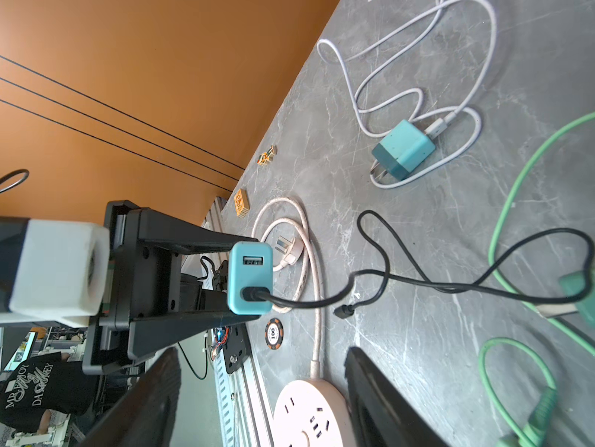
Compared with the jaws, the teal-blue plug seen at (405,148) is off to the right.
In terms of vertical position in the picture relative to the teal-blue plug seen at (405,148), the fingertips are further down.
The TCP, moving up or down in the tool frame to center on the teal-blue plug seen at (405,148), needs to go 3.5 cm up.
